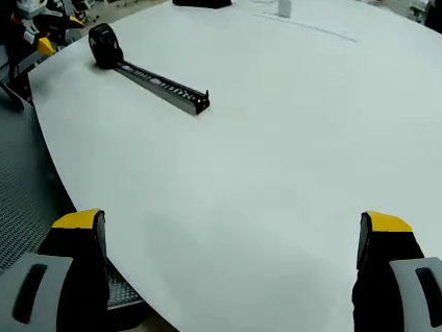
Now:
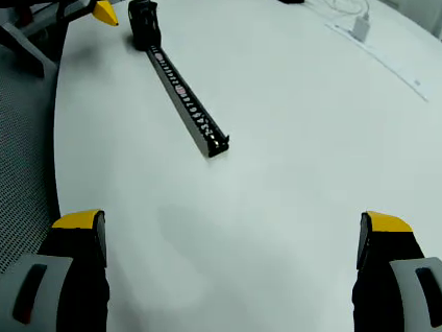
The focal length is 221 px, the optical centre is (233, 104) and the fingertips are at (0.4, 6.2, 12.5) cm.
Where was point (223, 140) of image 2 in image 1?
[203, 97]
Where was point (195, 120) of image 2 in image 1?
[176, 94]
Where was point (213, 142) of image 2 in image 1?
[196, 101]
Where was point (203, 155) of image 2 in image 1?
[191, 114]
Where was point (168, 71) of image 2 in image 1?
[138, 73]
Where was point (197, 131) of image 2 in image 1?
[180, 99]
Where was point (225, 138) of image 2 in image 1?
[205, 95]
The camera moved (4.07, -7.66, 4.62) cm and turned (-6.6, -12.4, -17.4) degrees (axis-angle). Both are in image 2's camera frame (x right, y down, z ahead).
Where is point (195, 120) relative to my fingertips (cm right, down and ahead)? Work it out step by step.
In image 1: (176, 94)
Lens distortion: small
With the camera's turn undone = (176, 94) rotated by (6.6, 12.4, 17.4) degrees = (233, 60)
Disparity in y = 60 - 120 = -60 px
Pixels from centre = 60 - 104 = -44 px
Depth = (focal length * move down - pixels from centre * move ahead) / disparity = (221 * (-7.66) - (-44) * 4.62) / (-60) = (-1692.86 - (-203.28)) / (-60) = -1489.58 / (-60) = 24.8 cm
Right of the camera = (x - centre x) * depth / focal length = (195 - 233) * 24.8 / 221 = -4.3 cm
Down from the camera = (y - centre y) * depth / focal length = (120 - 104) * 24.8 / 221 = 1.8 cm
Offset = (right, down, depth) - fingertips = (-4.3, 1.8, 24.8) - (0.4, 6.2, 12.5) = (-4.7, -4.4, 12.3) cm
Between the fingers? no
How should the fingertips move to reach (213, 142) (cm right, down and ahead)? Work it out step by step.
In image 1: (196, 101)
Lens distortion: small
With the camera's turn undone = (196, 101) rotated by (6.6, 12.4, 17.4) degrees = (250, 72)
Disparity in y = 72 - 142 = -70 px
Pixels from centre = 72 - 104 = -32 px
Depth = (focal length * move down - pixels from centre * move ahead) / disparity = (221 * (-7.66) - (-32) * 4.62) / (-70) = (-1692.86 - (-147.84)) / (-70) = -1545.02 / (-70) = 22.1 cm
Right of the camera = (x - centre x) * depth / focal length = (213 - 233) * 22.1 / 221 = -2.0 cm
Down from the camera = (y - centre y) * depth / focal length = (142 - 104) * 22.1 / 221 = 3.8 cm
Offset = (right, down, depth) - fingertips = (-2.0, 3.8, 22.1) - (0.4, 6.2, 12.5) = (-2.4, -2.4, 9.6) cm
Between the fingers? no
